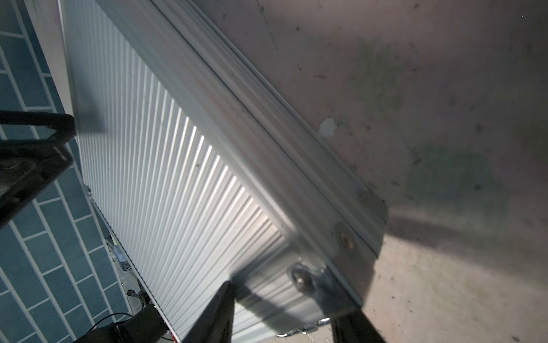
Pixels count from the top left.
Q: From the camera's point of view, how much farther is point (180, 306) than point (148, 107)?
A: About 6.4 centimeters.
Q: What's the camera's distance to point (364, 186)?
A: About 10.7 centimeters.
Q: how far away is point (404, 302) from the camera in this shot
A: About 11.3 centimeters.
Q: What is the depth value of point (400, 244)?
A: About 10.5 centimeters.
